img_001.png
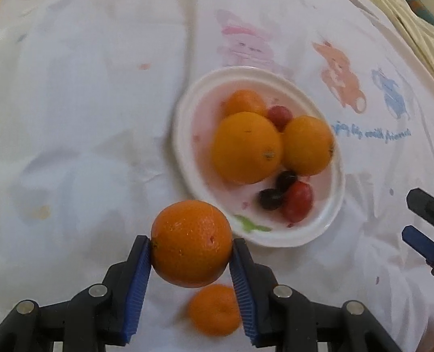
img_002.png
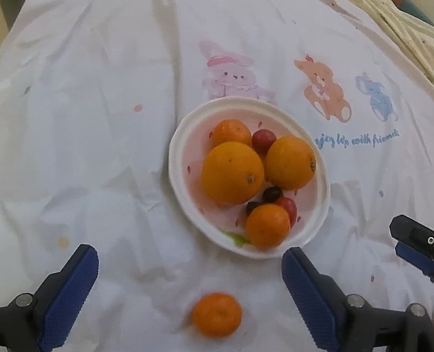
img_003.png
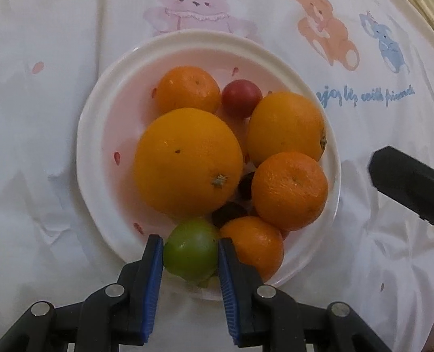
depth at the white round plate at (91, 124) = 13.6 cm
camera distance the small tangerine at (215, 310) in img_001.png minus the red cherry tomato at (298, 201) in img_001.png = -5.9 cm
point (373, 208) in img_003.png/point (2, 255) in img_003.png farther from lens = Point (373, 208) in img_003.png
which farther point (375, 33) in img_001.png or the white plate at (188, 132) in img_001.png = Point (375, 33) in img_001.png
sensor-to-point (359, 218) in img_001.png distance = 27.0 cm
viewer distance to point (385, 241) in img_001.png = 28.1 cm
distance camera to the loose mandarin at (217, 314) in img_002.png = 19.3 cm
